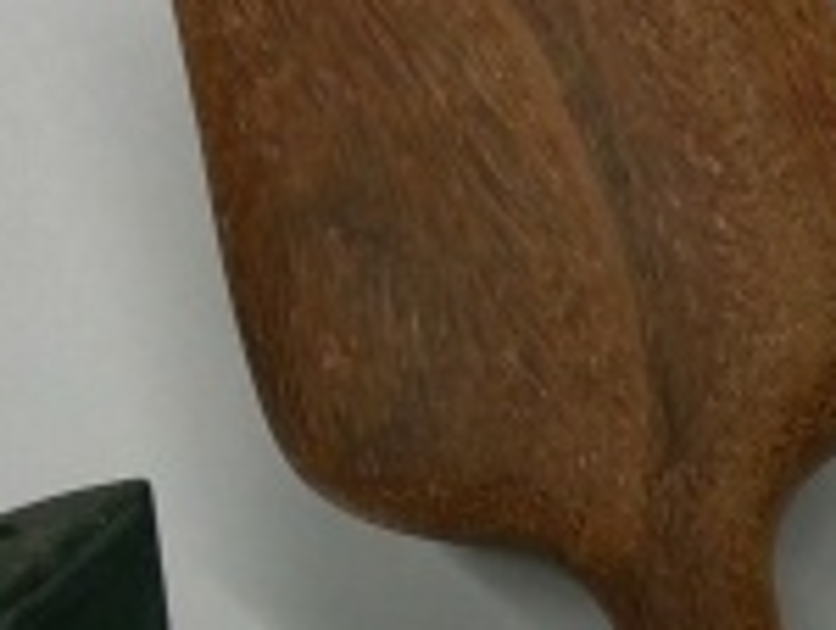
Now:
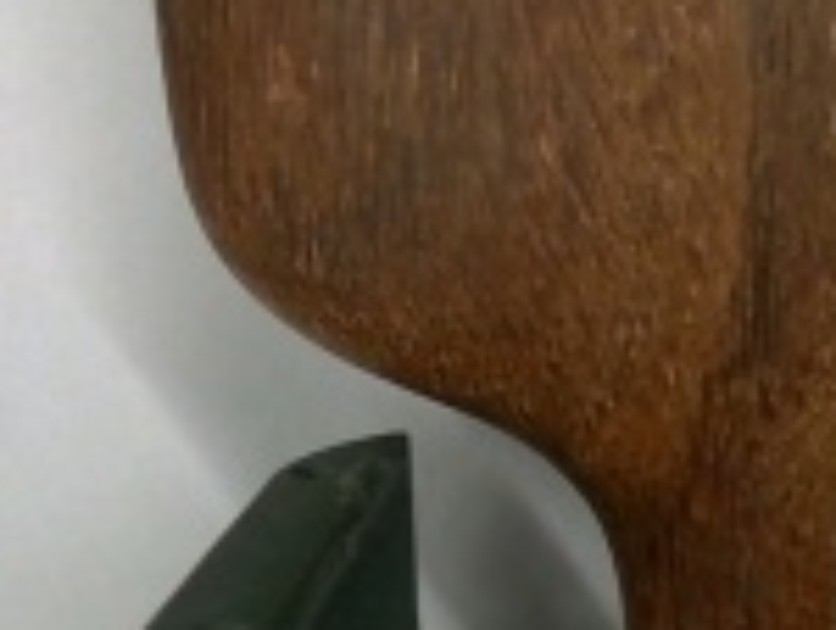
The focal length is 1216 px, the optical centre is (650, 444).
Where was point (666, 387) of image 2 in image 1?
[620, 490]
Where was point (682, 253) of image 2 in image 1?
[611, 401]
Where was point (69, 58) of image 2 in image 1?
[166, 401]
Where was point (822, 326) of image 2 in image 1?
[714, 429]
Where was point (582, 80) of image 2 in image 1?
[525, 310]
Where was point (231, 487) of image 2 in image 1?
out of view
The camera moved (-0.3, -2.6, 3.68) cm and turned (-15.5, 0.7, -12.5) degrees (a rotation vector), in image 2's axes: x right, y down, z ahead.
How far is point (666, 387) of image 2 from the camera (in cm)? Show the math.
Match in image 1: (620, 490)
Lens distortion: small
Without the rotation = (620, 490) rotated by (15.5, -0.7, 12.5) degrees = (631, 149)
Shift in y = 149 - 387 = -238 px
Pixels from centre = 149 - 444 = -295 px
Depth = (focal length · move down - pixels from centre · move ahead) / shift = (1216 · (-2.6) - (-295) · 3.68) / (-238) = (-3161.6 - (-1085.6)) / (-238) = -2076 / (-238) = 8.7 cm
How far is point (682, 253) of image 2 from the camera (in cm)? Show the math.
Match in image 1: (611, 401)
Lens distortion: small
Without the rotation = (611, 401) rotated by (15.5, -0.7, 12.5) degrees = (642, 53)
Shift in y = 53 - 253 = -200 px
Pixels from centre = 53 - 444 = -391 px
Depth = (focal length · move down - pixels from centre · move ahead) / shift = (1216 · (-2.6) - (-391) · 3.68) / (-200) = (-3161.6 - (-1438.88)) / (-200) = -1722.72 / (-200) = 8.6 cm
